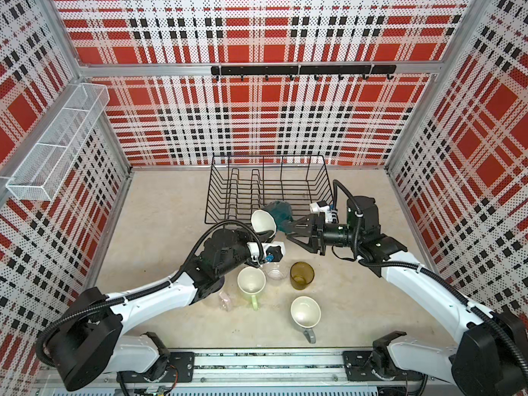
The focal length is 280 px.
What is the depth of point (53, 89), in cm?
82.2
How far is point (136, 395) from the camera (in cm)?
73.9
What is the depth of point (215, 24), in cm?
82.2
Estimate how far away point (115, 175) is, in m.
1.208
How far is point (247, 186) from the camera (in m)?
1.118
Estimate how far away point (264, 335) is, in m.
0.804
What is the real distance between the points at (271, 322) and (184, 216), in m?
0.500
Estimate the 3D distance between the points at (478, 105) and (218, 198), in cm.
86.7
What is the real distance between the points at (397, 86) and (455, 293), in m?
0.773
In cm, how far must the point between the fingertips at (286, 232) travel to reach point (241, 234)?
12.2
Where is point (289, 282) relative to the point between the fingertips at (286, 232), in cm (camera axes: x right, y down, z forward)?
2.9, 17.9, 13.9
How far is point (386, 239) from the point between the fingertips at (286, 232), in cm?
24.2
